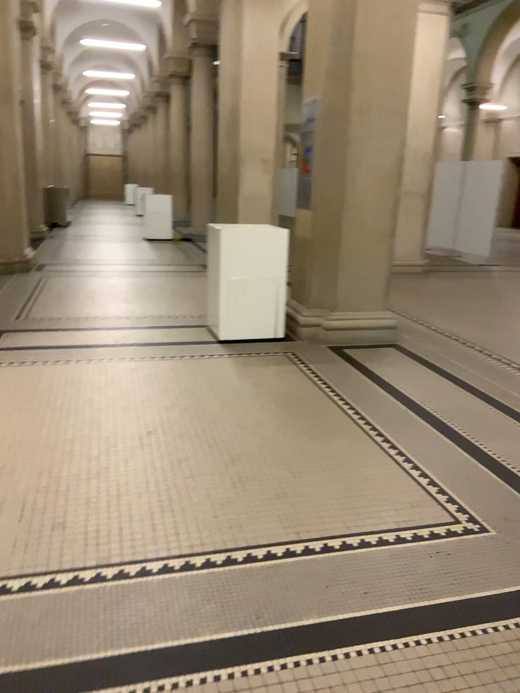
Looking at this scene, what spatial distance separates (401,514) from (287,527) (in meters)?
0.52

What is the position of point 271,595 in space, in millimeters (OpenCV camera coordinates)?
(34, 875, 2014)

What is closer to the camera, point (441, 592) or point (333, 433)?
point (441, 592)

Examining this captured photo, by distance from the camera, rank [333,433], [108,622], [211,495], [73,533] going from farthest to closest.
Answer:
[333,433]
[211,495]
[73,533]
[108,622]

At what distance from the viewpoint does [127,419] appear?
3412 millimetres

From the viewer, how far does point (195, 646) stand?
1771 mm

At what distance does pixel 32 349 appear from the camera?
4.65 m

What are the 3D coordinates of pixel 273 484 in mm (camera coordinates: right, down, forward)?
(59, 667, 2750)

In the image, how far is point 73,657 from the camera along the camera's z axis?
172 cm

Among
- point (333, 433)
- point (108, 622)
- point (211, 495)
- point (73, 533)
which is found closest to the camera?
point (108, 622)

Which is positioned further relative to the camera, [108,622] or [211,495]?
[211,495]

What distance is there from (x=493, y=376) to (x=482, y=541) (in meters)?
2.30

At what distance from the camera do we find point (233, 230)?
4.96m

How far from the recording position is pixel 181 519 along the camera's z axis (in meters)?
2.44

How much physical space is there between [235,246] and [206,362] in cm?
108

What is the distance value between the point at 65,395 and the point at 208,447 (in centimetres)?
120

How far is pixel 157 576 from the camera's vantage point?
209 centimetres

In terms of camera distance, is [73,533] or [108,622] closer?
[108,622]

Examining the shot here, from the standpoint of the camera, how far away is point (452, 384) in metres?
4.22

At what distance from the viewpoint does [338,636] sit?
6.03ft

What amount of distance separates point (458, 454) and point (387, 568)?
1.14 m

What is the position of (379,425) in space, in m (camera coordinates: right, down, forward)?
(0.71, 0.49, 3.48)

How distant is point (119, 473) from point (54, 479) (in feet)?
0.97
